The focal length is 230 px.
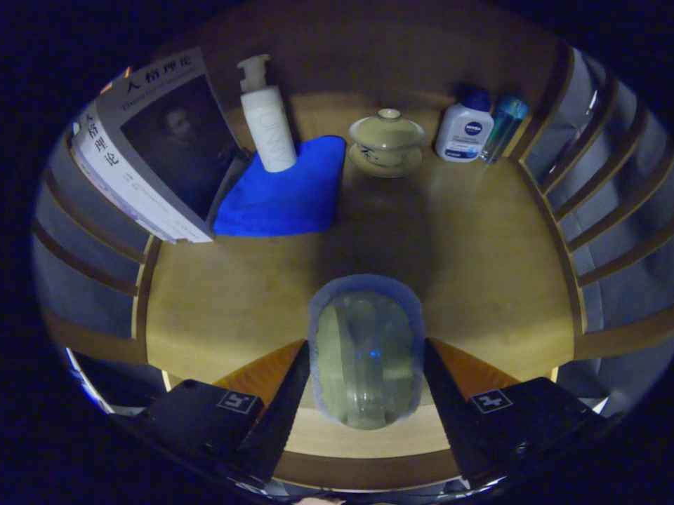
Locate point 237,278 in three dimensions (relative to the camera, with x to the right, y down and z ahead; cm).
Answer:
(-10.0, 2.9, 21.0)

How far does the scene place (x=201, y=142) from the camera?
0.613 feet

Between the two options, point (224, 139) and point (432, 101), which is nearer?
point (432, 101)

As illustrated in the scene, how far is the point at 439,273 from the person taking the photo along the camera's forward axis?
18.8 centimetres

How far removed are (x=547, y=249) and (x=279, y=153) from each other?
13.54 inches

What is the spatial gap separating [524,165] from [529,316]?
0.827ft

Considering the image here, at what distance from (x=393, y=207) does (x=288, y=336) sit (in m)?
0.18

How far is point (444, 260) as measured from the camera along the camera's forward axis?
193 millimetres

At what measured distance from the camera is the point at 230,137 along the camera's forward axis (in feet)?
0.80

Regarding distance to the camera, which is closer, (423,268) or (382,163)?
(423,268)

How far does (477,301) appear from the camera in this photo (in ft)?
0.56

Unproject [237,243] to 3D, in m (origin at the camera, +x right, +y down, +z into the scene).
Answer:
(-0.108, -0.011, 0.227)

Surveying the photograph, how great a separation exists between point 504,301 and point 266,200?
0.879ft

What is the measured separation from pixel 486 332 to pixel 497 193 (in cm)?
19.5

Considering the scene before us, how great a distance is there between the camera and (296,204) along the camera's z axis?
224mm

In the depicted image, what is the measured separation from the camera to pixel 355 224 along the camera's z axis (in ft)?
0.72

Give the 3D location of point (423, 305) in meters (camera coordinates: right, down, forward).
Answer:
(0.072, 0.052, 0.178)

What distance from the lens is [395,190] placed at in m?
0.23

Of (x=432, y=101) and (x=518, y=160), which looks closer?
(x=432, y=101)

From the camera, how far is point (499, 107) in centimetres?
15.7

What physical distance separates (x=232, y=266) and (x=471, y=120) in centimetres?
31.5
